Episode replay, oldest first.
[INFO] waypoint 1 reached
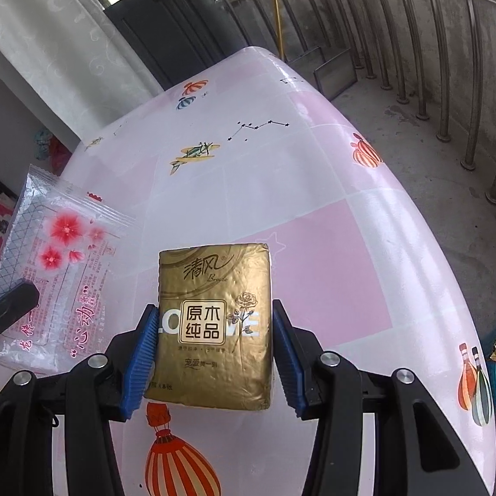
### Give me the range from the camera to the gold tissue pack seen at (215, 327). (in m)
0.102

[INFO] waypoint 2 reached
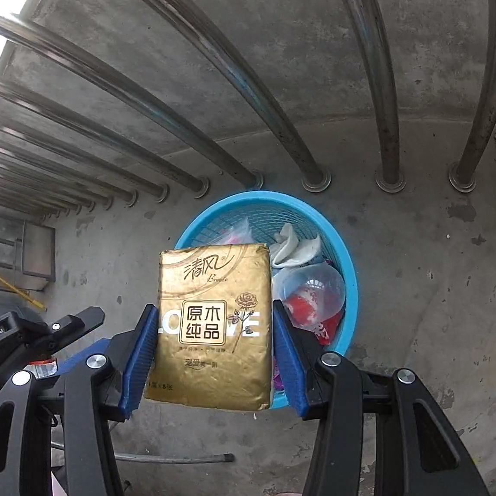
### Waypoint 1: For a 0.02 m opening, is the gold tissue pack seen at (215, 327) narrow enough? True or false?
false

